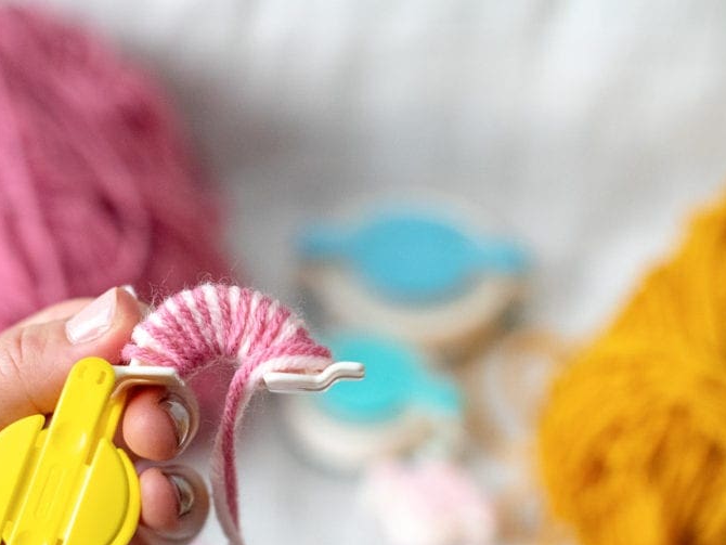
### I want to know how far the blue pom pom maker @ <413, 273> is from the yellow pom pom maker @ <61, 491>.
The blue pom pom maker @ <413, 273> and the yellow pom pom maker @ <61, 491> sit about 31.1 cm from each other.

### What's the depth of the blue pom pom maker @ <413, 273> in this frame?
The camera's distance to the blue pom pom maker @ <413, 273> comes out to 62.6 cm.

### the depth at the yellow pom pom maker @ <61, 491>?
The distance between the lens and the yellow pom pom maker @ <61, 491> is 34.0 cm.

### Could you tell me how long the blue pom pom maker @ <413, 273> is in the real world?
The estimate for the length of the blue pom pom maker @ <413, 273> is 8.7 cm.

